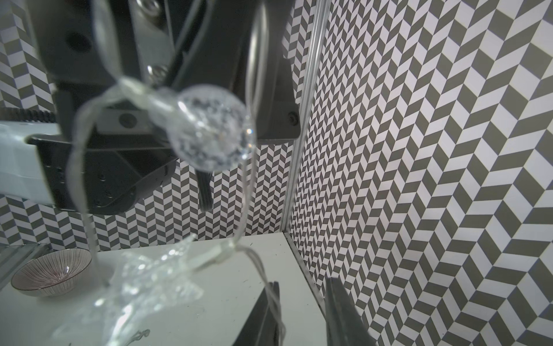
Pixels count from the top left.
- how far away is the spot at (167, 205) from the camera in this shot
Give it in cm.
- Roughly 62.6 cm
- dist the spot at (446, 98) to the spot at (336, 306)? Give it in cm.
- Roughly 32.5 cm
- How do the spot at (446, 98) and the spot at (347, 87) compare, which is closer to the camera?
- The spot at (446, 98)
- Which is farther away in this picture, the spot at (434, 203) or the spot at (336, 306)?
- The spot at (434, 203)
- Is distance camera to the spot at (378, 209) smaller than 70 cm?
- Yes
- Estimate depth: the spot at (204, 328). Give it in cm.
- Roughly 43.5 cm
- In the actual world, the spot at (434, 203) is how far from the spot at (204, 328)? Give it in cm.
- Roughly 51.5 cm
